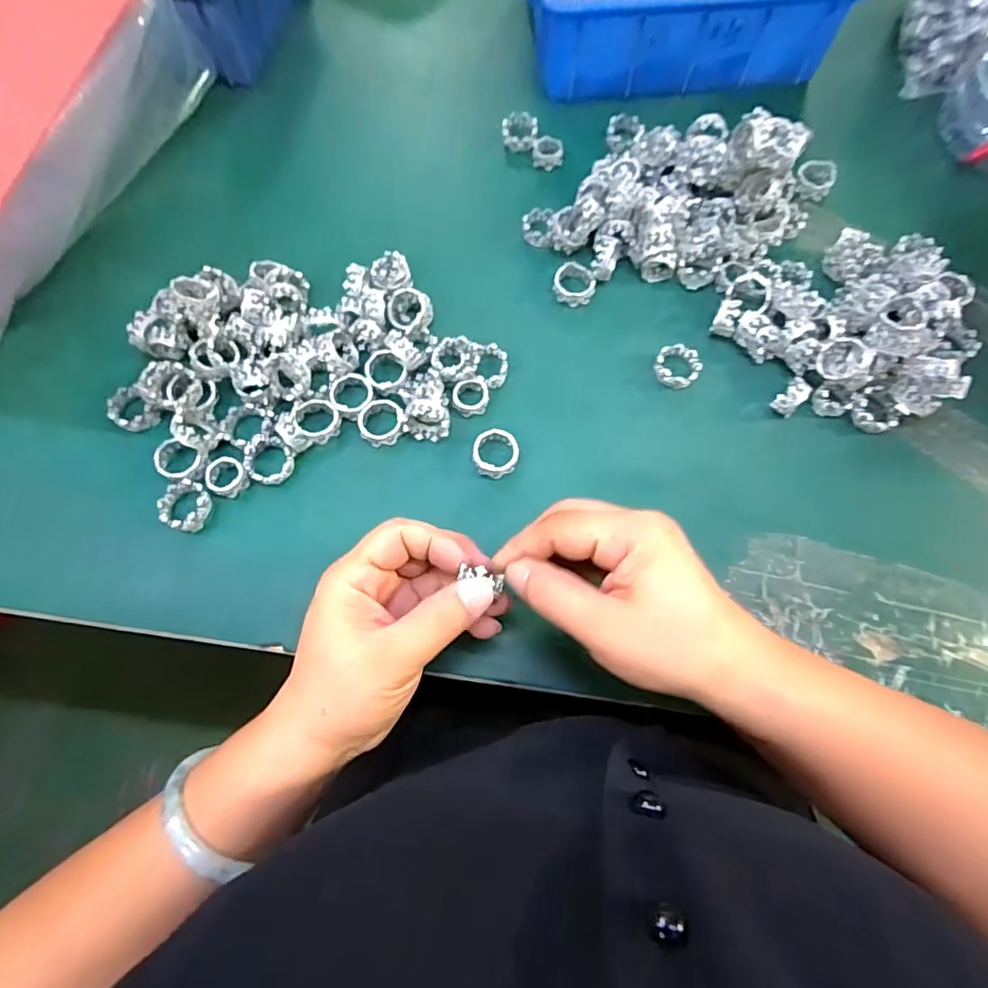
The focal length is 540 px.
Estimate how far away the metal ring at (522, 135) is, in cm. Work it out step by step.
Edge pixels: (520, 111), (520, 153)
Real size ≈ 3.3 cm
Size in the image = 153 - 111 = 42 px
Depth = focal length · real size / size in the image = 540 · 3.3 / 42 = 42.4 cm
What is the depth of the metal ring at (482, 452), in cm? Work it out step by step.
Edge pixels: (495, 428), (495, 480)
Real size ≈ 3.2 cm
Size in the image = 480 - 428 = 52 px
Depth = focal length · real size / size in the image = 540 · 3.2 / 52 = 33.2 cm
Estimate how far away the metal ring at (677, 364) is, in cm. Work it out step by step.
Edge pixels: (652, 366), (702, 366)
Real size ≈ 3.2 cm
Size in the image = 702 - 652 = 50 px
Depth = focal length · real size / size in the image = 540 · 3.2 / 50 = 34.6 cm
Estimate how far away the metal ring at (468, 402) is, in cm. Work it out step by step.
Edge pixels: (470, 377), (470, 416)
Real size ≈ 2.4 cm
Size in the image = 416 - 377 = 39 px
Depth = focal length · real size / size in the image = 540 · 2.4 / 39 = 33.2 cm
